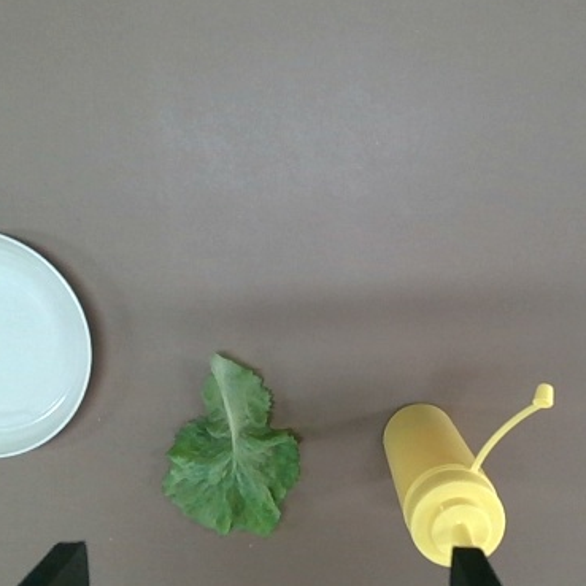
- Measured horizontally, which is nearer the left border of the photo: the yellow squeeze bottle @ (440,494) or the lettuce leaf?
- the lettuce leaf
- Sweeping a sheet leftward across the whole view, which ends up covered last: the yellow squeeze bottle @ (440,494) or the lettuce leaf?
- the lettuce leaf
